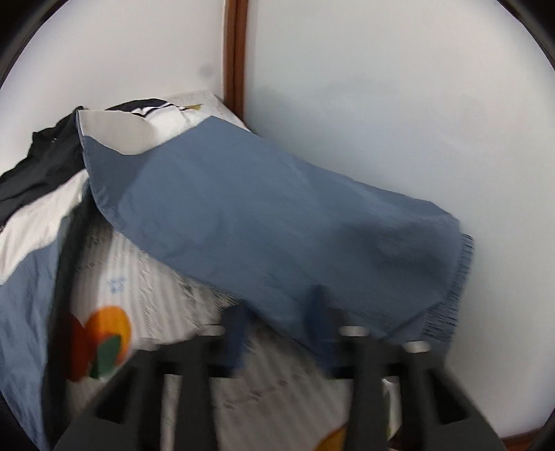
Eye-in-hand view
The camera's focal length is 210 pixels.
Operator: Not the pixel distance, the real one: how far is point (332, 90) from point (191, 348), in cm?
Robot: Around 30 centimeters, point to point.
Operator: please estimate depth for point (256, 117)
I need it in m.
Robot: Its depth is about 0.46 meters.
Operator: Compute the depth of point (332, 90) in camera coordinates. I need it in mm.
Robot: The camera is 231 millimeters from point (332, 90).
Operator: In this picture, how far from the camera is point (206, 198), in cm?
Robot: It's 17 centimeters away.
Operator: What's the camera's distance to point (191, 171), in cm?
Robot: I'd estimate 19 centimeters.
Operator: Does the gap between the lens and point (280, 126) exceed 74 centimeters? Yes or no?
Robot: No.
